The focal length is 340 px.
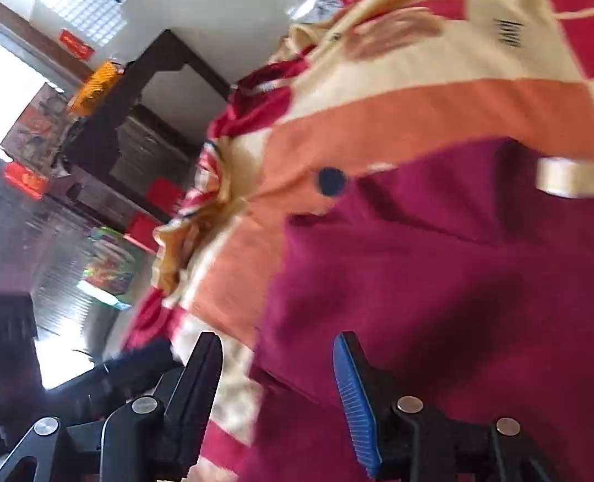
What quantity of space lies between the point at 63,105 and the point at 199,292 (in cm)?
189.1

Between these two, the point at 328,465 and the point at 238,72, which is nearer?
the point at 328,465

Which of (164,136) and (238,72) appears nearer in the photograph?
(238,72)

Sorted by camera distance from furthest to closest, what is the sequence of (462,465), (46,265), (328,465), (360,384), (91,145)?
(46,265)
(91,145)
(328,465)
(360,384)
(462,465)

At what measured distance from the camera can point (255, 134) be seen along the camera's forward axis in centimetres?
37.8

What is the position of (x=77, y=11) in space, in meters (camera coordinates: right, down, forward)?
(-1.237, -1.358, 1.309)

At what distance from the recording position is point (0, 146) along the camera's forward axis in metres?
1.302

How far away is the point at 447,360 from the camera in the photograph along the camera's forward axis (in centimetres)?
15.1

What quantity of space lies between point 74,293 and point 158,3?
1.896 m

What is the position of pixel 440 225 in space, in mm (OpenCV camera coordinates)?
(81, -9, 181)

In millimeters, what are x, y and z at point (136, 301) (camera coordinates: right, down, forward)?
(-940, 352, 1814)

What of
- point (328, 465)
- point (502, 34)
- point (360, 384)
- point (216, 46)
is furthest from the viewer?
point (216, 46)

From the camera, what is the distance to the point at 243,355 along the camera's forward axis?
10.39 inches

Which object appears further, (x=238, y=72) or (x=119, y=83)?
(x=238, y=72)

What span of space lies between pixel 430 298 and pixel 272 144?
0.790 feet

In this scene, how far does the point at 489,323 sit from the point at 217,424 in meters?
0.221

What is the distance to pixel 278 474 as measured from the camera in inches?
7.17

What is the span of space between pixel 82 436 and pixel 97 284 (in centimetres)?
197.4

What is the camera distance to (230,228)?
0.349 metres

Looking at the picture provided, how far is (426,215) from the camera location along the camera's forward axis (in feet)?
0.619

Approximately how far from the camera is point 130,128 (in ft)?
6.843

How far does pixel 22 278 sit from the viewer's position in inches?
67.39

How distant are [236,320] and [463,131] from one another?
0.228m
